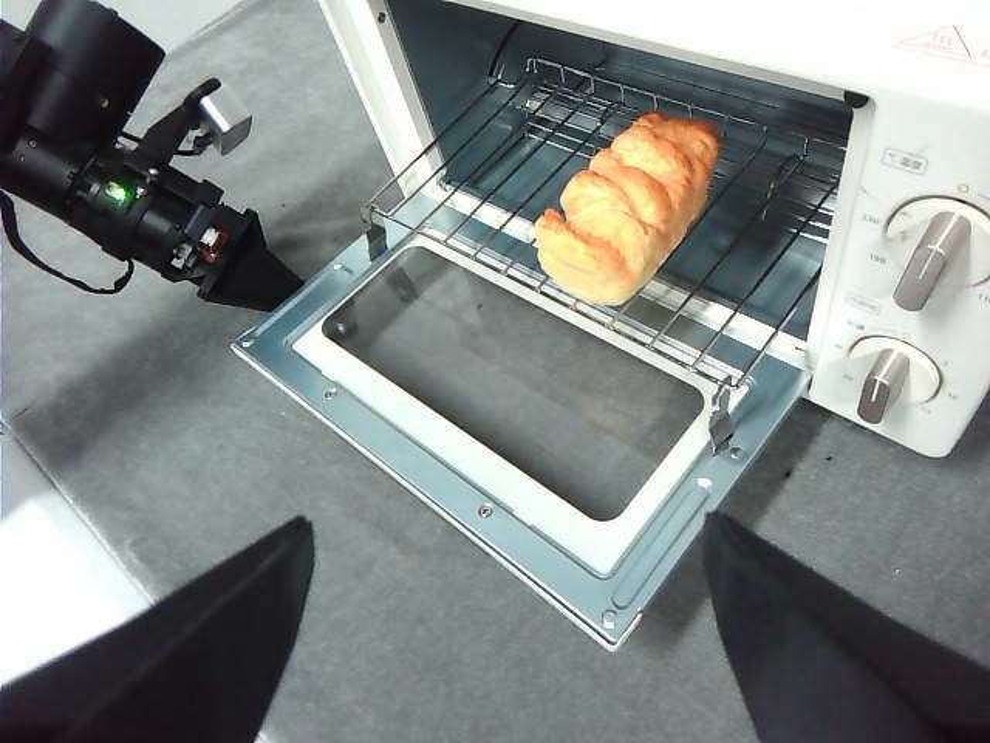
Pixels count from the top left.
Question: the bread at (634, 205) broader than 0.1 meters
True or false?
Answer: false

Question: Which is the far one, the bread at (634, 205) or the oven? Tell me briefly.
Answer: Of the bread at (634, 205) and the oven, the camera is farther from the oven.

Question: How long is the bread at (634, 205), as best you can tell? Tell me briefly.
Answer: The true length of the bread at (634, 205), not its pixel size, is 0.112 meters.

